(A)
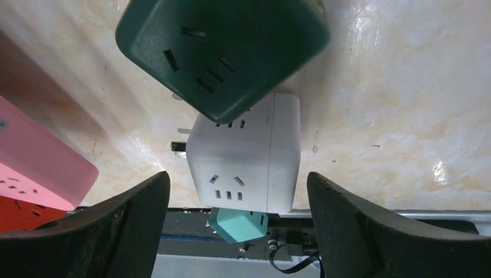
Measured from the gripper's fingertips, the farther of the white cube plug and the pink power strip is the pink power strip.
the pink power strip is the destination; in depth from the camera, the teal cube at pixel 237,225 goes closer
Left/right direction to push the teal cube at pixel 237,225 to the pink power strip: left.
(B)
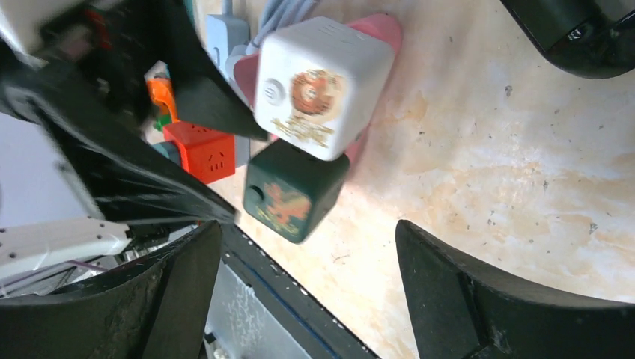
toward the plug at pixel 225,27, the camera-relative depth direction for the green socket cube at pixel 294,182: farther
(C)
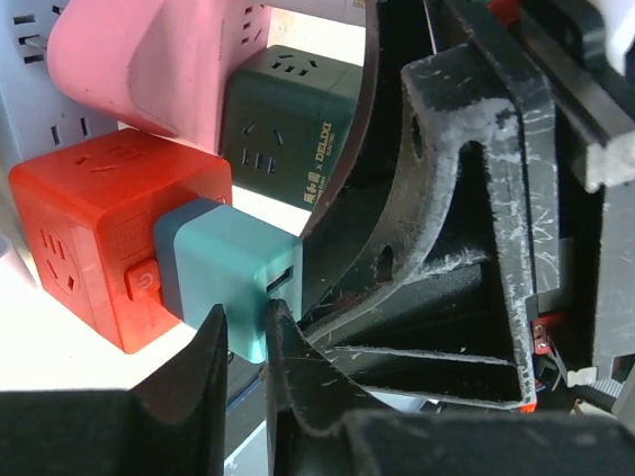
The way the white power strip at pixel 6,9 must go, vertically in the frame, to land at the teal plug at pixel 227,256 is down.
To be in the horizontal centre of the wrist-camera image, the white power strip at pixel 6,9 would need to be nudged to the right.
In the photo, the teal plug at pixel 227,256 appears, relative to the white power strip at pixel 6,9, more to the right.
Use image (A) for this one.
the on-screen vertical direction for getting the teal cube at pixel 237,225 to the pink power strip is up
